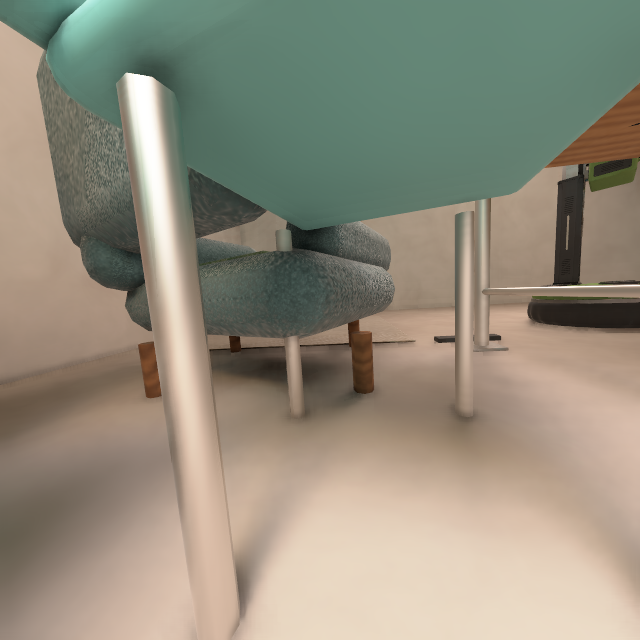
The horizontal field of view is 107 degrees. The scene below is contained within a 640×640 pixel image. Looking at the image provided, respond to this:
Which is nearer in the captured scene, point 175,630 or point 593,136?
point 175,630

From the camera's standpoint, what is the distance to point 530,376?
699 mm

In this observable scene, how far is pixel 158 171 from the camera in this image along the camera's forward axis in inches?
6.03

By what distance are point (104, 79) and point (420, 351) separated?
3.674 feet

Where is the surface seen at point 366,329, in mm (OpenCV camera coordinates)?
(332, 68, 1666)

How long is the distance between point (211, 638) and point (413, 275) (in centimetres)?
342.6

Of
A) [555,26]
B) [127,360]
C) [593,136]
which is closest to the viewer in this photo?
[555,26]

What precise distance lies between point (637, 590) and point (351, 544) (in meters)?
0.26

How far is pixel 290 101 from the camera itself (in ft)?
0.65

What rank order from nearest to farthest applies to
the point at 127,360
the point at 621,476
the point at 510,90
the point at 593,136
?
1. the point at 510,90
2. the point at 621,476
3. the point at 593,136
4. the point at 127,360

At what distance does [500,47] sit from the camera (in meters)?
0.16

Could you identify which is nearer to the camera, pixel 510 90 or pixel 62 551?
pixel 510 90

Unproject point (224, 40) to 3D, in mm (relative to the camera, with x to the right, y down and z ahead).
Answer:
(-61, -177, 148)

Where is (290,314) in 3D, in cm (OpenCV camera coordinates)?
(-5.9, -1.1, 46.9)

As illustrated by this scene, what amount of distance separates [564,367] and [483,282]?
0.41 m

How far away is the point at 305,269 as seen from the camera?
469mm

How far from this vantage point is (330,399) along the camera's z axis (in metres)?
0.64

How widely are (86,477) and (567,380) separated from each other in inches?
44.53

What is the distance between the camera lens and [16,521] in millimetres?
325

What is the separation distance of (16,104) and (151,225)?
181.8cm

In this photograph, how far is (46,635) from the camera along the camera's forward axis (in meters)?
0.21

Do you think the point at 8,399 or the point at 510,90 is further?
the point at 8,399

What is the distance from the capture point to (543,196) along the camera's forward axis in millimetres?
2941
